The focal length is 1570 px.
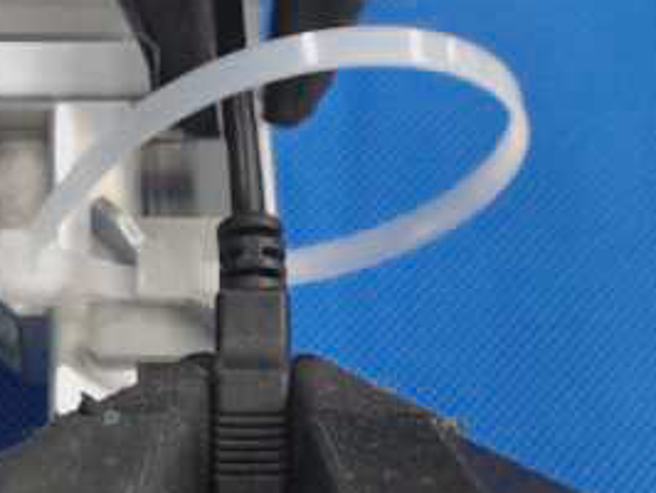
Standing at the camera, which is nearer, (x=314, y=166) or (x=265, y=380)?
(x=265, y=380)

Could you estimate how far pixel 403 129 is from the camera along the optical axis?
9.89 inches

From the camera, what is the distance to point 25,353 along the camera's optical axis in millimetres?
206

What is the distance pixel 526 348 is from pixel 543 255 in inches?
0.67

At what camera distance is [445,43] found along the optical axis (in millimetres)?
162

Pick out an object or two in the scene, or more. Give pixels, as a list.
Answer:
- wire (250, 422)

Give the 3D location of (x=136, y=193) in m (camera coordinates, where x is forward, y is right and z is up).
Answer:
(0.202, -0.025, 0.007)

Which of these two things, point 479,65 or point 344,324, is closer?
point 479,65

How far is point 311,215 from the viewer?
240 mm

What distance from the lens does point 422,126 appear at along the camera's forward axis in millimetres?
252

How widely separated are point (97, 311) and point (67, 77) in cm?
3.9

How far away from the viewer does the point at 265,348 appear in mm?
157

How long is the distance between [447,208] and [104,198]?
43mm

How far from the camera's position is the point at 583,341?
234 mm

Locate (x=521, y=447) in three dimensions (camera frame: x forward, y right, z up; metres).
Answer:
(0.223, 0.027, -0.028)

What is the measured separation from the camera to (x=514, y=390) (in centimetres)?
22.8

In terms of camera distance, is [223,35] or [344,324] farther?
[344,324]

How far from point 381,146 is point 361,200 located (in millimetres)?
11
